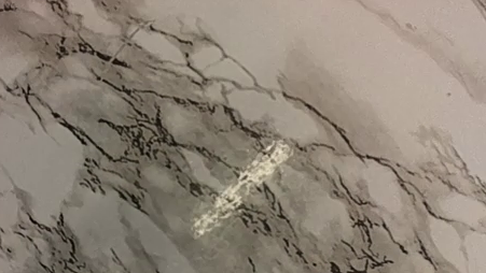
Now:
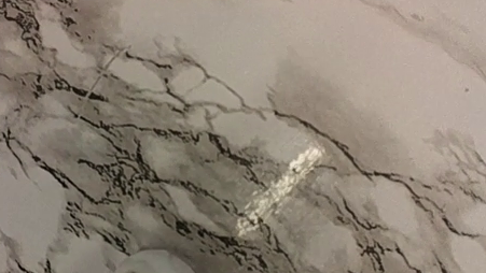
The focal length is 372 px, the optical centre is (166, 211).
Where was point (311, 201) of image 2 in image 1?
[312, 175]
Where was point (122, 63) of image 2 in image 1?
[146, 35]
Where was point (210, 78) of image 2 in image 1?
[227, 58]
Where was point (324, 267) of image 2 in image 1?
[321, 234]
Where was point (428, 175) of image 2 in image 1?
[412, 163]
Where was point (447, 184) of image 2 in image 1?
[428, 173]
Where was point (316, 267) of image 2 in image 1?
[313, 234]
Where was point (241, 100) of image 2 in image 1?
[254, 80]
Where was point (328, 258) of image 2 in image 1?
[324, 227]
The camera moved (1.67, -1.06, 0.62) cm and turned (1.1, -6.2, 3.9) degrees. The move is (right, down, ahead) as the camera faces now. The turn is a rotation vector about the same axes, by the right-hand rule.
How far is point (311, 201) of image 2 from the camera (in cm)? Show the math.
Match in image 1: (312, 175)
Lens distortion: too large to triangulate
Estimated depth ≈ 10.6 cm
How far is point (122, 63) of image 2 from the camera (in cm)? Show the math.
Match in image 1: (146, 35)
Lens distortion: too large to triangulate
Estimated depth ≈ 11.7 cm
